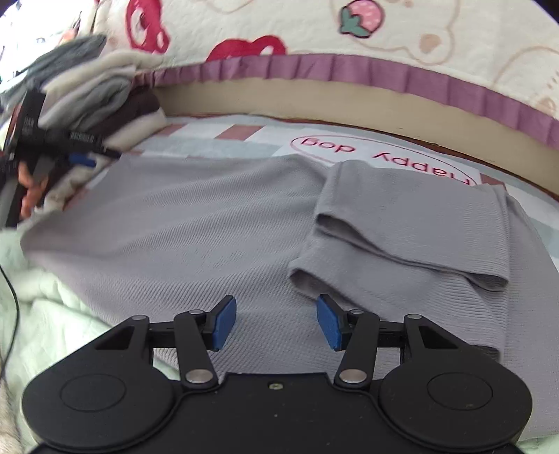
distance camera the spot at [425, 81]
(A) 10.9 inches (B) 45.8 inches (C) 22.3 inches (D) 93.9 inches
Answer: A
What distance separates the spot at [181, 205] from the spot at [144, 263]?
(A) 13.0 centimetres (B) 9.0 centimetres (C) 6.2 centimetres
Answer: B
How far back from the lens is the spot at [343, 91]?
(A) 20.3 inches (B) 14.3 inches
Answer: B
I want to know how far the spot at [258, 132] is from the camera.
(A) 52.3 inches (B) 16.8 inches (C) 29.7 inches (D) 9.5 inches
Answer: B
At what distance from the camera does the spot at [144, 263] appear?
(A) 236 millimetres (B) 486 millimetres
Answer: A
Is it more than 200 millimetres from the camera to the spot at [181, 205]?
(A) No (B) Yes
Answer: B
